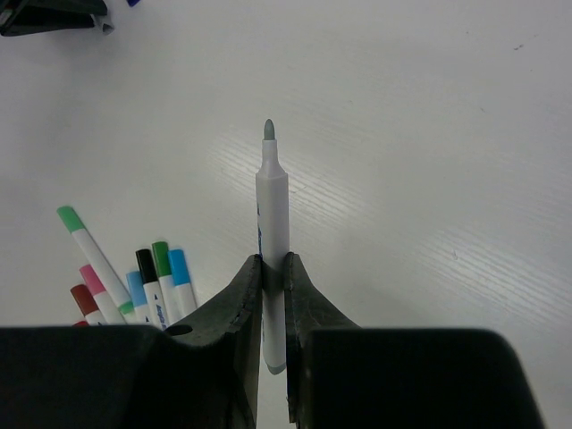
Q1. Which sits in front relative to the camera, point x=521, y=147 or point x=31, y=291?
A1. Point x=521, y=147.

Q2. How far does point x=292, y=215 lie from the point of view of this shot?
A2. Around 278 mm.

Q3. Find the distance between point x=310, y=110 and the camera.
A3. Around 283 mm.

